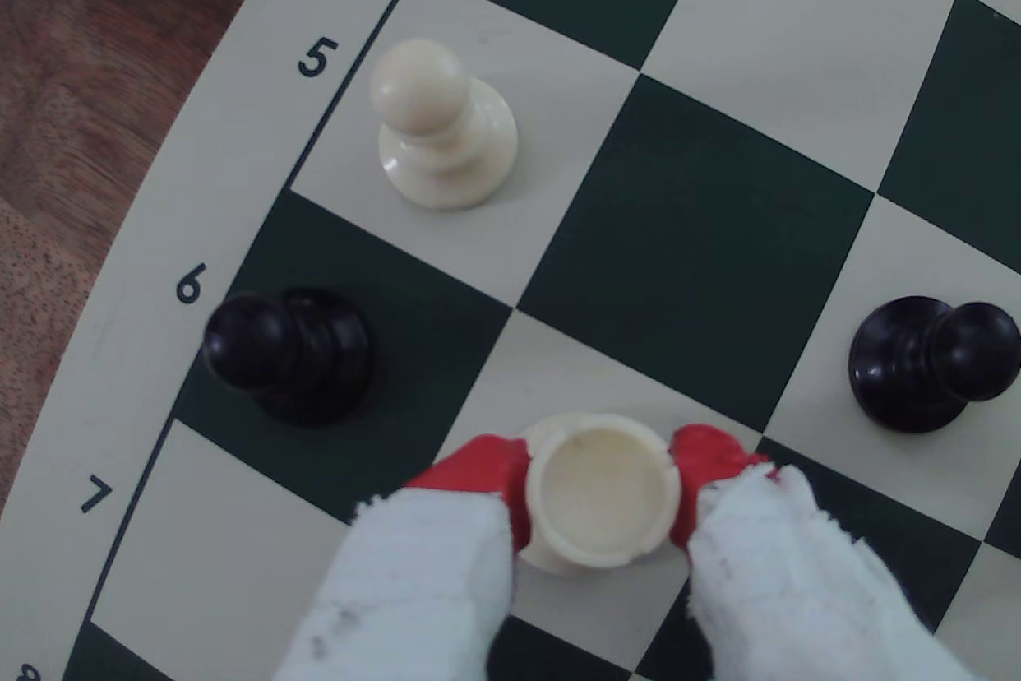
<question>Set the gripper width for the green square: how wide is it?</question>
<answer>Maybe 3.7 centimeters.</answer>
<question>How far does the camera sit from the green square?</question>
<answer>The green square sits about 13.8 centimeters away.</answer>
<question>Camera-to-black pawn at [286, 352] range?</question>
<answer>About 11.1 centimeters.</answer>
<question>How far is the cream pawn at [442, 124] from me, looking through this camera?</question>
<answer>The camera is 11.5 centimeters from the cream pawn at [442, 124].</answer>
